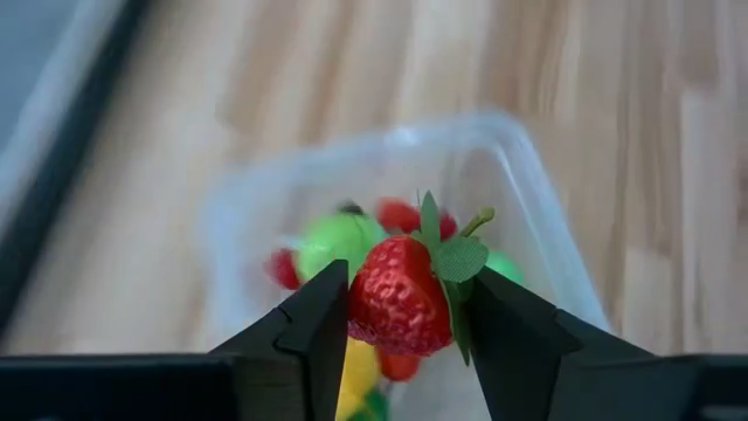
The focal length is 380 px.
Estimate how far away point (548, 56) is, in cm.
30.5
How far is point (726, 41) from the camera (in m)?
0.329
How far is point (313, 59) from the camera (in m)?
0.280
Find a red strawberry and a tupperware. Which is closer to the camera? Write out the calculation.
Red strawberry: pixel (399, 310), depth ≈ 9.1 cm
Tupperware: pixel (463, 157), depth ≈ 27.3 cm
Compare the depths: 9.1 < 27.3
Closer to the camera: red strawberry
